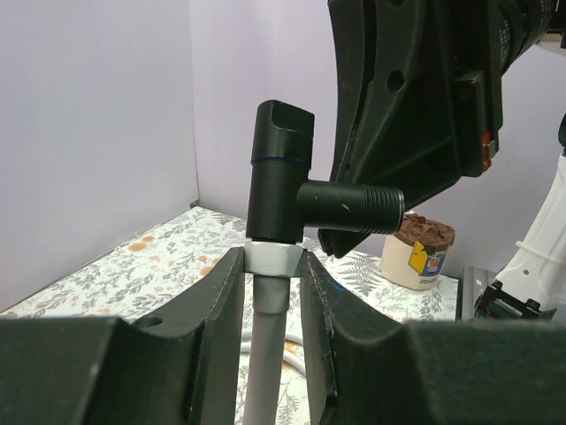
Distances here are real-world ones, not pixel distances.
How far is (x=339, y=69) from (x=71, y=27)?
64.6cm

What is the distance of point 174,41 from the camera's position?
32.65 inches

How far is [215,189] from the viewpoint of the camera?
3.353ft

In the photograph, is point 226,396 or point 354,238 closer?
point 226,396

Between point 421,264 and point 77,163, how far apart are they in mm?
706

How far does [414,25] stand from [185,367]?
0.150 meters

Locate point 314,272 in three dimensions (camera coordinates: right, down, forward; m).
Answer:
(0.012, 0.018, 0.113)

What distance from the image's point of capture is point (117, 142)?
757 millimetres

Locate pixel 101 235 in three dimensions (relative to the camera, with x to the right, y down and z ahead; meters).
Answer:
(-0.393, 0.045, 0.775)

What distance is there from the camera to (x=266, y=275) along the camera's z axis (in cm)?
13.5

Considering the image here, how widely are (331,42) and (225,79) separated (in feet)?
0.929

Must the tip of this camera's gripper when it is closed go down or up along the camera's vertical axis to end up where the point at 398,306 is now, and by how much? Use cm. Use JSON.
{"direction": "down", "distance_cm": 15.3}

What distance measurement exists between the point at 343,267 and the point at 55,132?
630 millimetres

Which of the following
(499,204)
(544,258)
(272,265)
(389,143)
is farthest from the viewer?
(499,204)

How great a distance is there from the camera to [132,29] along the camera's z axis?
0.720 metres

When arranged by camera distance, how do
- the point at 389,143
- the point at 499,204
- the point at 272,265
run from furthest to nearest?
the point at 499,204 > the point at 389,143 > the point at 272,265

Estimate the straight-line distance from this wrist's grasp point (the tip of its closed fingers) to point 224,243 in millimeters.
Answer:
698

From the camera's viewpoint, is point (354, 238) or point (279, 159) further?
point (354, 238)

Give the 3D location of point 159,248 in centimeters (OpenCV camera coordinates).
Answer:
(-26.9, 7.5, 80.1)

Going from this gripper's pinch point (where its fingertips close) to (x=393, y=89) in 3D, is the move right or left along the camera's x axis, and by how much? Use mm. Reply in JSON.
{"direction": "right", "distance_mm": 52}

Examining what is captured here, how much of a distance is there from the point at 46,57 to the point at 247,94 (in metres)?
0.422

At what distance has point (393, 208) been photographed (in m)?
0.138

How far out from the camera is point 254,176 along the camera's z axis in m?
0.141

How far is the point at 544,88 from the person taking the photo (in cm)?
59.8

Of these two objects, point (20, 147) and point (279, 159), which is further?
point (20, 147)

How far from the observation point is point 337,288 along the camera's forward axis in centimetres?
9.8

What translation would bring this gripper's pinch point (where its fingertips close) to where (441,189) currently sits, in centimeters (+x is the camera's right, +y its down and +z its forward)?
(8.6, -3.1, 2.8)
